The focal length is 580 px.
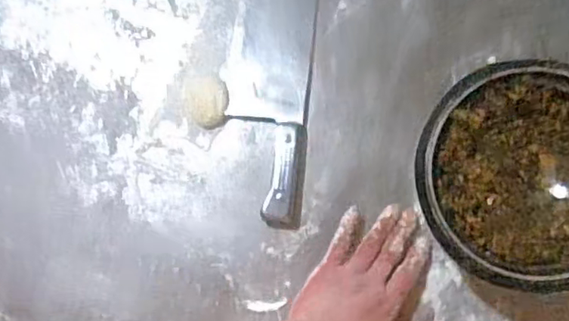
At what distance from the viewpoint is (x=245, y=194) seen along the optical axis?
0.58 metres

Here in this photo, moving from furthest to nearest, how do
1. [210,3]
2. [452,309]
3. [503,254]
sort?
[210,3] → [452,309] → [503,254]

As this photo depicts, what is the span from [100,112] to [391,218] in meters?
0.32

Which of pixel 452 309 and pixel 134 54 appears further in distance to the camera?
pixel 134 54

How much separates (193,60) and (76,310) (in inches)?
10.90

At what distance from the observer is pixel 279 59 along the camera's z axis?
1.974ft

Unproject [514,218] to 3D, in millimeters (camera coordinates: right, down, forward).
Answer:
(197, 50, 487)

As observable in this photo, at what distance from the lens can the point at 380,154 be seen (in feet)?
1.91

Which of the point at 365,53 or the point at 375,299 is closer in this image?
the point at 375,299

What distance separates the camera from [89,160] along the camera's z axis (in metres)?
0.60

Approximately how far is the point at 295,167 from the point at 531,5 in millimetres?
301

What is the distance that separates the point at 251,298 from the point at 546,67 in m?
0.34

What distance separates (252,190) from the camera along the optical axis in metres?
0.58

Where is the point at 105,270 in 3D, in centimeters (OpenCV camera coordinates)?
(-17.9, 11.1, 58.2)

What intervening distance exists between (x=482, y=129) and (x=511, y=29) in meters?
0.17

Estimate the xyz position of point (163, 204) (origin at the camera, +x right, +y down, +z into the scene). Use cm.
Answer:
(-12.1, 4.5, 58.6)

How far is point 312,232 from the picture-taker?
1.869ft

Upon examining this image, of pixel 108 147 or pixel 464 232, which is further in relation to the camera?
pixel 108 147

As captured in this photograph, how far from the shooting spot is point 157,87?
1.996ft

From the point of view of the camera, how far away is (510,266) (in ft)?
1.56

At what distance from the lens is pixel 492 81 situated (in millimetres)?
498

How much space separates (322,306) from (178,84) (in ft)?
0.88

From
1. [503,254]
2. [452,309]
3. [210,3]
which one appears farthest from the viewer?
[210,3]
